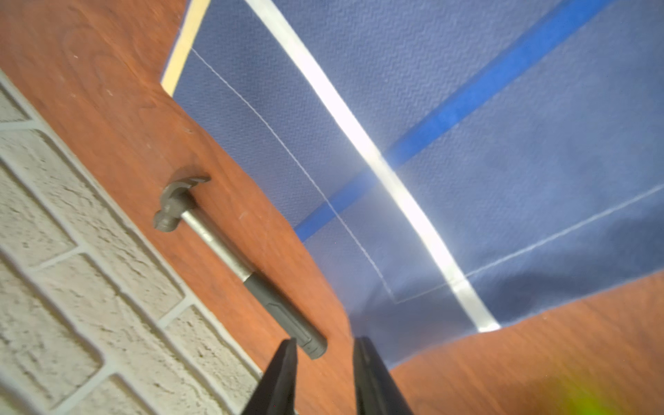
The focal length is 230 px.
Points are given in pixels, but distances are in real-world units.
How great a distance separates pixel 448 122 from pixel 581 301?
0.103 m

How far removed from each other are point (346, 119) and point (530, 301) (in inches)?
4.93

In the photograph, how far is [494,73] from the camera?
0.287 feet

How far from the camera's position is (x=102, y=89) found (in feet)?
0.601

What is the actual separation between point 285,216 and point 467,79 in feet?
0.380

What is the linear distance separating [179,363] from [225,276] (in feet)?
0.466

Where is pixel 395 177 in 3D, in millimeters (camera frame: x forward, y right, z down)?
(118, 34, -15)

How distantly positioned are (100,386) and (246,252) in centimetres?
19.1

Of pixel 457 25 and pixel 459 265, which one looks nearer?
pixel 457 25

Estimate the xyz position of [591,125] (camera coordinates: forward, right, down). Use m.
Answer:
(0.082, 0.093, -0.028)

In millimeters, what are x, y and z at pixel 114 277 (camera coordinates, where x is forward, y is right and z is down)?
(258, -238, 71)

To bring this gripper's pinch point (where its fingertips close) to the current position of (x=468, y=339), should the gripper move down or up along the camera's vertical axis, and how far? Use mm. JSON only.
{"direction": "down", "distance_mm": 23}

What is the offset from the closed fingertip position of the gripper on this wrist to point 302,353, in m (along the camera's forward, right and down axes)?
(0.116, -0.024, 0.072)

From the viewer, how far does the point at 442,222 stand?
11.6cm

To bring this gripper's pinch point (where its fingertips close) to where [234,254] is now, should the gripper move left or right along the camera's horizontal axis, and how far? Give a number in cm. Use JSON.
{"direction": "left", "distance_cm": 7.4}

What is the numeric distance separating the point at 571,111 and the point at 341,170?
0.092m

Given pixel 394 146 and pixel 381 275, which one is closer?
pixel 394 146

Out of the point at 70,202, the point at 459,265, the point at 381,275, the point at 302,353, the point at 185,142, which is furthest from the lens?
the point at 70,202

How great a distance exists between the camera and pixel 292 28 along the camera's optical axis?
10.6 centimetres

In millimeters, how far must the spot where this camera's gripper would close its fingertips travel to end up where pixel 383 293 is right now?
63

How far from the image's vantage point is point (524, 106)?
0.286ft

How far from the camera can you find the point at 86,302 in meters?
0.234

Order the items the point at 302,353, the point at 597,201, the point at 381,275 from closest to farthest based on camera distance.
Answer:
the point at 597,201
the point at 381,275
the point at 302,353

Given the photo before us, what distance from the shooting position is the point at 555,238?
0.322 ft

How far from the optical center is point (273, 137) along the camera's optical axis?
13.5 cm

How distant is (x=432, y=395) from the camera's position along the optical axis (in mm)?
168

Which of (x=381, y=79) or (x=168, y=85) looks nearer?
(x=381, y=79)
